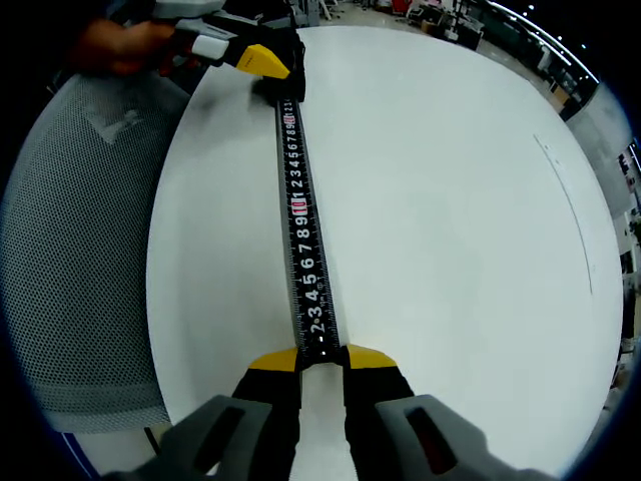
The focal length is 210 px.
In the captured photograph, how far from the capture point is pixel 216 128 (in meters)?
0.192

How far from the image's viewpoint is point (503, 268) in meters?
0.137

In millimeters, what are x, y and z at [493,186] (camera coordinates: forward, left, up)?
(160, -175, 64)

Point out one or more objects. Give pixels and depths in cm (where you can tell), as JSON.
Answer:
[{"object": "case", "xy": [271, 84], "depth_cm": 17.0}, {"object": "blade", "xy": [301, 230], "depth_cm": 13.7}, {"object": "grey mesh chair", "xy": [85, 252]}]

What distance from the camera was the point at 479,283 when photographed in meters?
0.135

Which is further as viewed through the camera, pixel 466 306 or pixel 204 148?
pixel 204 148

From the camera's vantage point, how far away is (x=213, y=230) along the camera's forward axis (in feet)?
0.506

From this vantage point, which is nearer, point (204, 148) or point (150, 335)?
point (150, 335)

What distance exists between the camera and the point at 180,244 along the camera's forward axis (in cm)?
15.3

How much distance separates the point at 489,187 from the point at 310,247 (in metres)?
0.187

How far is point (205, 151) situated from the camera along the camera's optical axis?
181 millimetres

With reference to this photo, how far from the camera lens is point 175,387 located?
0.118m

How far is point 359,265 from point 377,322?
0.134 feet

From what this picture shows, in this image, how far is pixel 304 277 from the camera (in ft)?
0.420

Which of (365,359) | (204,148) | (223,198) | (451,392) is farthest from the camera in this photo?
(204,148)

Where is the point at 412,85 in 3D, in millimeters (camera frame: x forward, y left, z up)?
(208, -122, 225)

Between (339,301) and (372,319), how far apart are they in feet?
0.083

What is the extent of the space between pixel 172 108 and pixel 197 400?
371 mm
